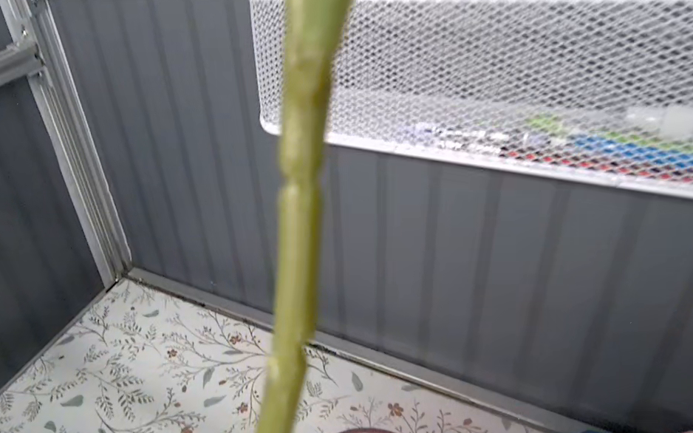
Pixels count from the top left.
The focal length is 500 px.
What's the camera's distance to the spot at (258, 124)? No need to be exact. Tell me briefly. The z-distance from the camera to the spot at (258, 124) is 59 cm.
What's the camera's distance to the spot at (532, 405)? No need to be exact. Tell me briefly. The z-distance from the camera to the spot at (532, 405) is 63 cm.
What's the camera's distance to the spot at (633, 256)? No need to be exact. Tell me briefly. The z-distance from the camera to the spot at (633, 256) is 51 cm.
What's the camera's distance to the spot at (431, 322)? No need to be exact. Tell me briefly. The z-distance from the camera to the spot at (431, 322) is 65 cm.
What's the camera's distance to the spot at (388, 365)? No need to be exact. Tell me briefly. The z-distance from the camera to the spot at (388, 365) is 67 cm.
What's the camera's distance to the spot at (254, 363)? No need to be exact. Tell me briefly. The z-distance from the camera to the spot at (254, 363) is 67 cm.
